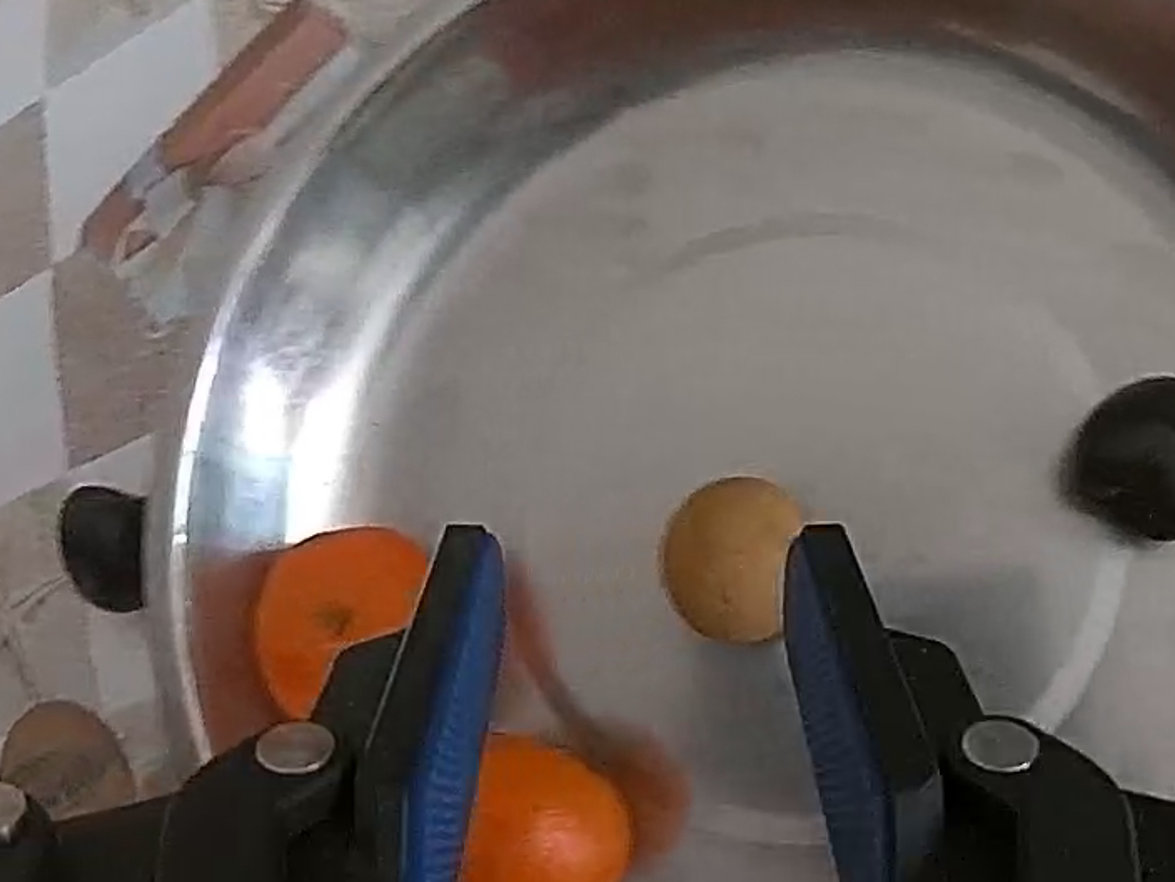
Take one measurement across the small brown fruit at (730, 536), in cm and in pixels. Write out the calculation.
Physical size: about 2.8 cm
Endpoints: (708, 639), (744, 476)
Apparent size = sqrt((744 - 708)^2 + (639 - 476)^2) = 167 px
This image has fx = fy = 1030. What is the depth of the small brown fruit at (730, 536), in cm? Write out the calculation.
Distance = focal length * physical size / apparent size = 1030 * 2.8 / 167 = 17.3 cm
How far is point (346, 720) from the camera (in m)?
0.086
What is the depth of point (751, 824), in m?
0.162
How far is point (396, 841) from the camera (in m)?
0.071
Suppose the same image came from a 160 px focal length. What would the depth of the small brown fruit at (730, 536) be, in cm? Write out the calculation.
Distance = focal length * physical size / apparent size = 160 * 2.8 / 167 = 2.7 cm
